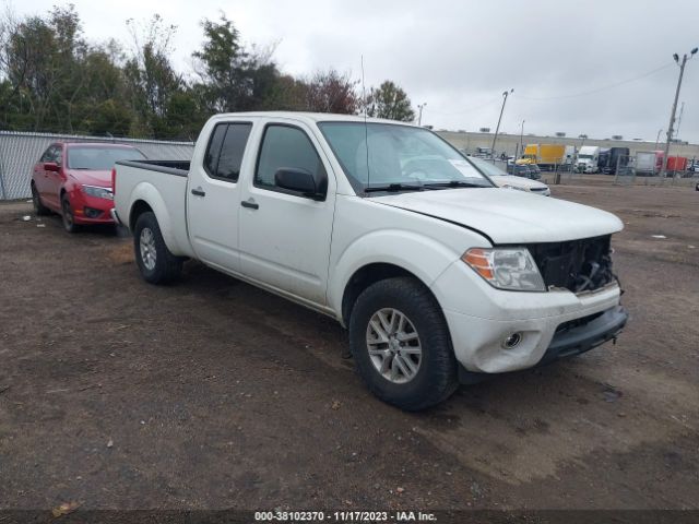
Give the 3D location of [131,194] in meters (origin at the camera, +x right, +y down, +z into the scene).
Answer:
(-2.53, -0.78, 6.23)

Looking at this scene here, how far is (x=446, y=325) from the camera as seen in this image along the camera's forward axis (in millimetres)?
3168

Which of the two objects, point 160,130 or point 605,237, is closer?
point 605,237

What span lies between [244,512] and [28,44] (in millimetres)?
24975

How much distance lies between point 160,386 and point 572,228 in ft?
9.62

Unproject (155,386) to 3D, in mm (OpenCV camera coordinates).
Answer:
(-1350, 871, 3742)

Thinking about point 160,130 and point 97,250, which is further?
point 160,130

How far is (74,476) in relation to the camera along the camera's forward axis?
9.11 feet

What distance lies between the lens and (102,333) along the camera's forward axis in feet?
15.4

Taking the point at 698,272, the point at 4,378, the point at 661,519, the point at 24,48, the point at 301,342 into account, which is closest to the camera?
the point at 661,519

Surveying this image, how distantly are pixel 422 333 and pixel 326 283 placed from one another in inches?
37.9

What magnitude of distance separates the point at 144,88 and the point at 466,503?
96.7 ft

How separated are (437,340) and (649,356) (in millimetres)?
2518

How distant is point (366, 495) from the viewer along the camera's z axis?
2713mm

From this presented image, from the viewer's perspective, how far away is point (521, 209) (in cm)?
354

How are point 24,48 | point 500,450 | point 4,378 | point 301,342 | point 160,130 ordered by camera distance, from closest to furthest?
point 500,450
point 4,378
point 301,342
point 24,48
point 160,130

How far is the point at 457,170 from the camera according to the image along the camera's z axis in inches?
180

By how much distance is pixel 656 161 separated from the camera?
170ft

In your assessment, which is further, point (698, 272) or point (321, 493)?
point (698, 272)

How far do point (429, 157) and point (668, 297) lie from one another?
12.8 ft

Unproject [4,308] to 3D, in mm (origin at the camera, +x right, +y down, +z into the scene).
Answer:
(-3390, 457, 5289)

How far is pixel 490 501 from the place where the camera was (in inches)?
107

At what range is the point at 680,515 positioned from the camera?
264 centimetres
